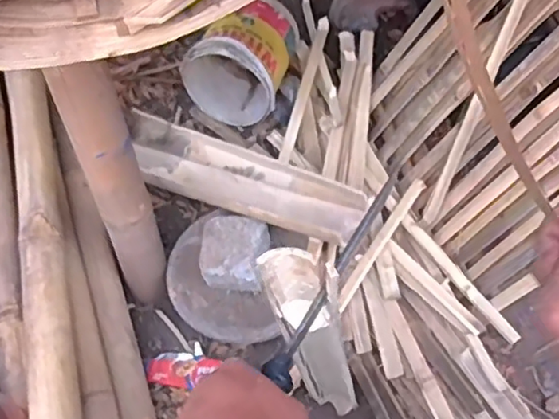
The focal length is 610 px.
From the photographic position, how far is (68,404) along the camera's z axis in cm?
74.3

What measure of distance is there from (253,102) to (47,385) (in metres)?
0.746

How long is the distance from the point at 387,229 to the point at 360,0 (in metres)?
0.527

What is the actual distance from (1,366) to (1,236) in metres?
0.221

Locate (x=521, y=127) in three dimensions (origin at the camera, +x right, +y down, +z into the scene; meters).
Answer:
(0.360, -0.120, 0.910)

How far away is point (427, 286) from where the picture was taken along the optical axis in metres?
0.959

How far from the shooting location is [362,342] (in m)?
0.935

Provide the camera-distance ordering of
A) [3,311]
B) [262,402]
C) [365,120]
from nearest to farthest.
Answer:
[262,402], [3,311], [365,120]

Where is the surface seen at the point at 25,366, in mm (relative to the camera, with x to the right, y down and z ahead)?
(-334, 208, 799)

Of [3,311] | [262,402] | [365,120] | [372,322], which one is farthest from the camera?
[365,120]

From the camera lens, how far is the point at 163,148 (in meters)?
1.162

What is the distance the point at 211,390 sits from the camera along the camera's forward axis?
0.480 m

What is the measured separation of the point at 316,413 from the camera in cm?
91.5

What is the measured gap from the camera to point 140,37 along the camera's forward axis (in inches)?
16.83

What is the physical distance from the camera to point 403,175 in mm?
1098

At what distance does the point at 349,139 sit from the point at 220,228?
29.1 cm

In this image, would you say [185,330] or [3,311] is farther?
[185,330]

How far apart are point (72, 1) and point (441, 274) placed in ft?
2.323

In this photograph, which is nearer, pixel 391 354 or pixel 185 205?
pixel 391 354

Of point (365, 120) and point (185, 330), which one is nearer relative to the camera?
point (185, 330)

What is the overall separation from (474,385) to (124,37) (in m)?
0.714

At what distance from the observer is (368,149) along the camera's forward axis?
3.605ft

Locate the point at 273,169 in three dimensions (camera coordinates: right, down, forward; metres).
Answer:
(-0.011, -0.068, 1.057)
